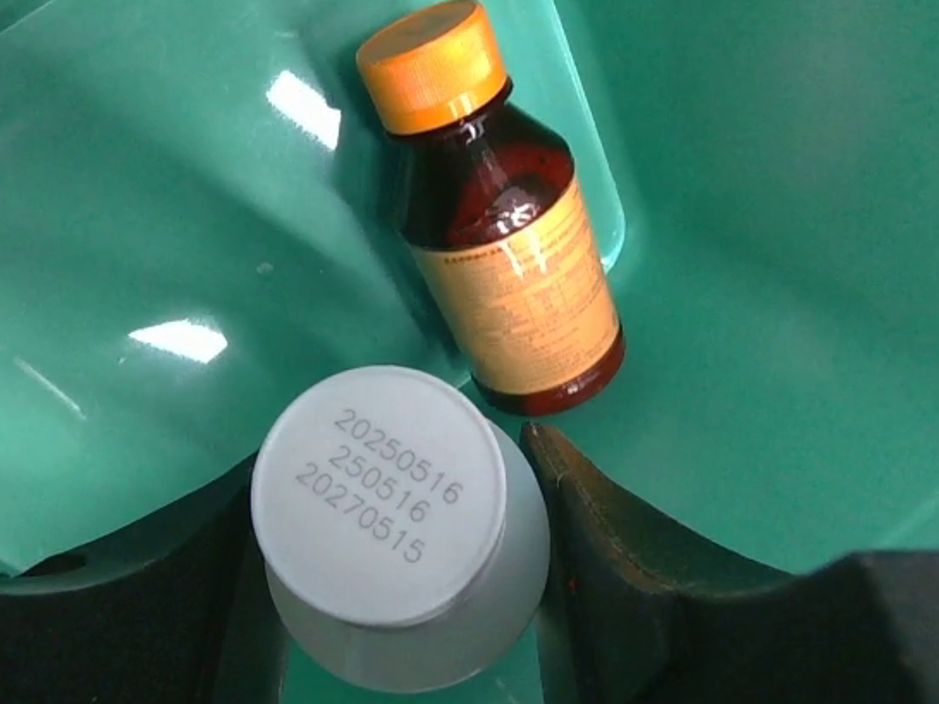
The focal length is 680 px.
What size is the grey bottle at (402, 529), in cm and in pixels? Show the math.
Physical size ≈ 4.8 cm
Edge pixels: (360, 369), (444, 686)
Size in the image = sqrt((444 - 360)^2 + (686 - 369)^2) = 328 px
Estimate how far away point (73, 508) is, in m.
0.176
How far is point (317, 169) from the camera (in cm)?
16.5
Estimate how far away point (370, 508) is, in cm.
8.7
